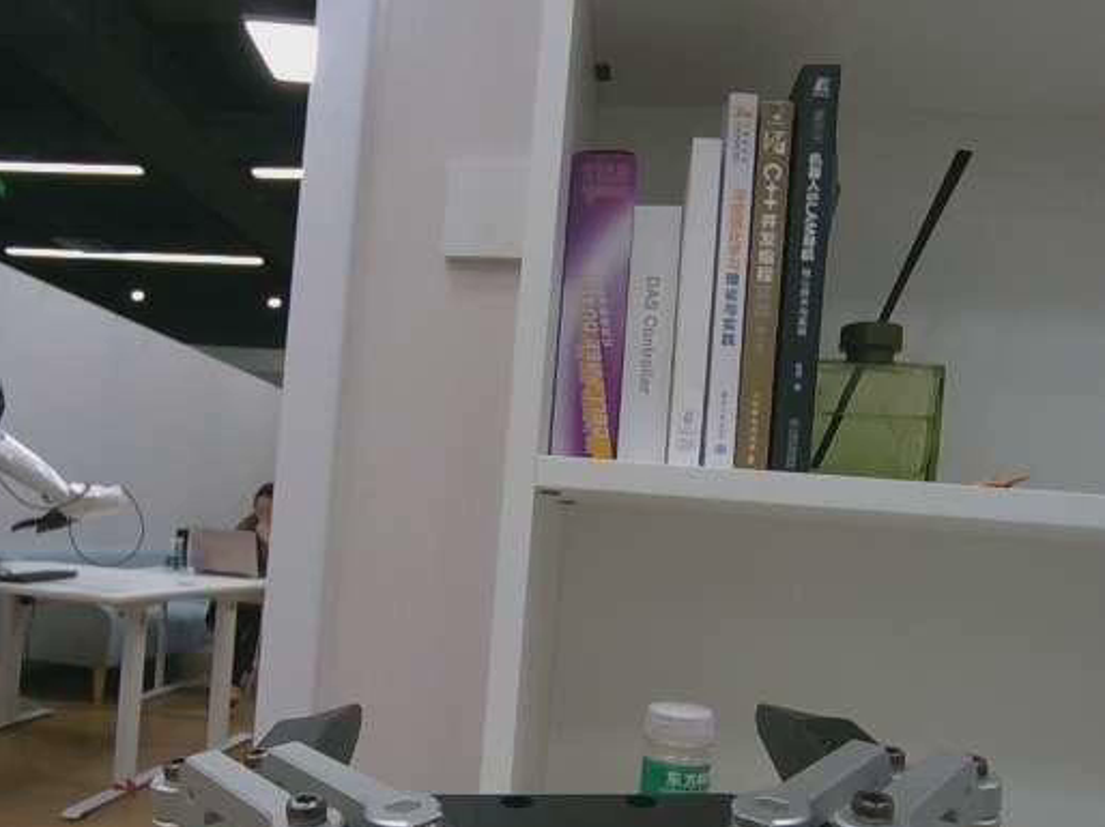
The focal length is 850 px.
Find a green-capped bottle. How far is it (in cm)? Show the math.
Location: (676, 748)
Edge pixels: (646, 748), (712, 748)
Span in the image = 712 - 646 = 66 px
Actual span ≈ 3.8 cm
Depth = focal length × actual span / span in the image = 850 × 3.8 / 66 = 48.9 cm
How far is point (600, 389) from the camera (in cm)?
53.7
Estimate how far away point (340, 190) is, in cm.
74.2
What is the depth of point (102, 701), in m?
4.045
